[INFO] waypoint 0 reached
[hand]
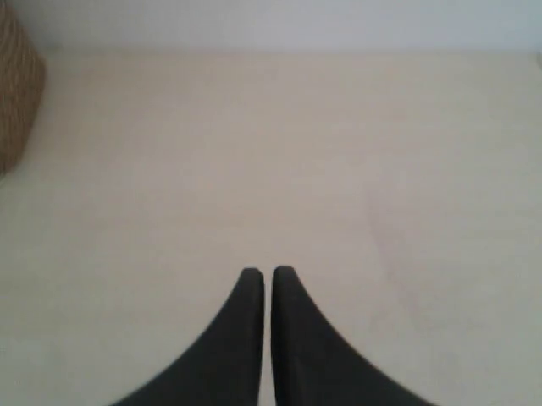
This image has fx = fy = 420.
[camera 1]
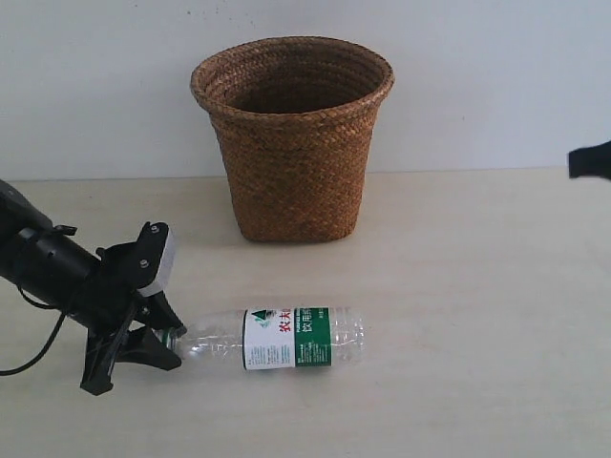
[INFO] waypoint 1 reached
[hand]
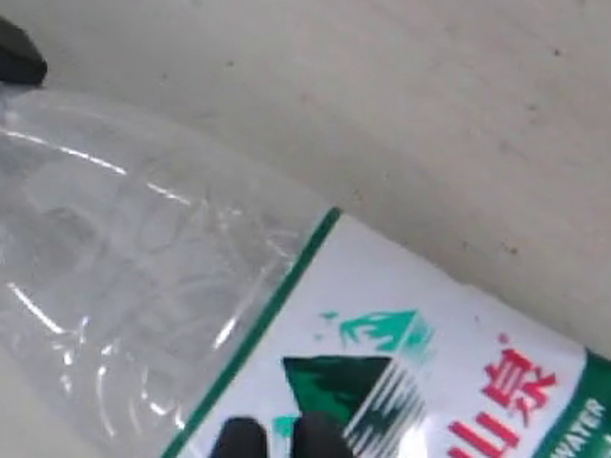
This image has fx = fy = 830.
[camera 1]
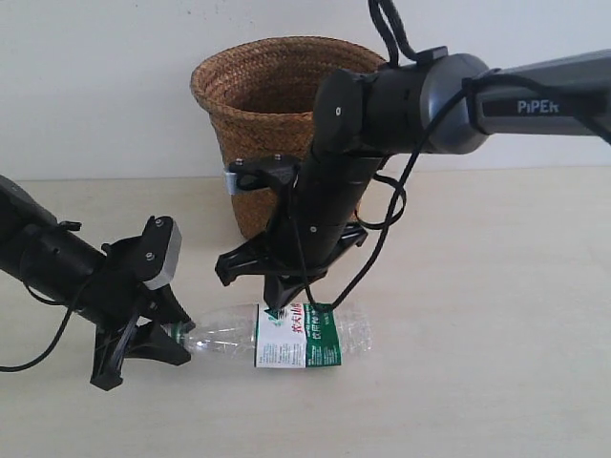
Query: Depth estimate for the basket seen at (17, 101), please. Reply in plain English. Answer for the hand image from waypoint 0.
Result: Maybe 37.7 cm.
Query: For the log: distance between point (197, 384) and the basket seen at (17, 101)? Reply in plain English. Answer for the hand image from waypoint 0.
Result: Straight line: 39.5 cm.
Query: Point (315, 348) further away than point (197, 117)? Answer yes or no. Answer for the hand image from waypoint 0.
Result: No.
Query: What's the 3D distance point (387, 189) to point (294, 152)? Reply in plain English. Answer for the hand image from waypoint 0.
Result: It's about 10.1 cm.
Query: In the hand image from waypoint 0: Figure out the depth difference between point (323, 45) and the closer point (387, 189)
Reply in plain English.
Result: Point (323, 45) is 10.3 cm farther back.
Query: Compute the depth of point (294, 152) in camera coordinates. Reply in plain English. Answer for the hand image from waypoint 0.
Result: That's 43.6 cm.
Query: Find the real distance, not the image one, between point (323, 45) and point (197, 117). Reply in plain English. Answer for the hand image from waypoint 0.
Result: Roughly 18.4 cm.
